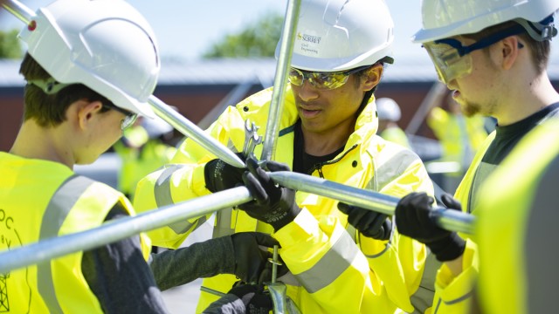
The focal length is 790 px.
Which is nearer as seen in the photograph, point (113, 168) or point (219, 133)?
point (219, 133)

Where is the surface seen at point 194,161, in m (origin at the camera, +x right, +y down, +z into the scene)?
(-0.34, 0.02, 3.15)

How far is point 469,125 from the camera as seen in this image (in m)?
11.3

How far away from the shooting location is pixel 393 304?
2922 mm

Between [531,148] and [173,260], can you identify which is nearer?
[531,148]

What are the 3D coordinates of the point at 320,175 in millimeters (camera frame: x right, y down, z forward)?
(160, 72, 3059)

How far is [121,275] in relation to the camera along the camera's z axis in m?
1.91

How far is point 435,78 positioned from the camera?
733 inches

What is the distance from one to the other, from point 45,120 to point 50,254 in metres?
0.51

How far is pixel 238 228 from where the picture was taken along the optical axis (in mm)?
3023

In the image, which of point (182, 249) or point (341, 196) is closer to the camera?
point (341, 196)

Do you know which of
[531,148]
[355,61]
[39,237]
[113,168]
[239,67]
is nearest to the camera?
[531,148]

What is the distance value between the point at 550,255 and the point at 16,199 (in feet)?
4.38

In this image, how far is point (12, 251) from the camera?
65.3 inches

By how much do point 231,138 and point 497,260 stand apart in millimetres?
1937

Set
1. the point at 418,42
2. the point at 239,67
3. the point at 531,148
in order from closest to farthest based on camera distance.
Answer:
the point at 531,148
the point at 418,42
the point at 239,67

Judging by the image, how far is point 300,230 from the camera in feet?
8.80

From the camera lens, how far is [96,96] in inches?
82.7

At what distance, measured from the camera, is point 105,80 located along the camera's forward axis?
2.08 meters

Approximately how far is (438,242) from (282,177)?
1.81ft

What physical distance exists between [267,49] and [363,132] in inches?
2204

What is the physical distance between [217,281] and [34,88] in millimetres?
1262

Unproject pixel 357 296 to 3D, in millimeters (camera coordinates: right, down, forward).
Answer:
(274, 487, 2777)
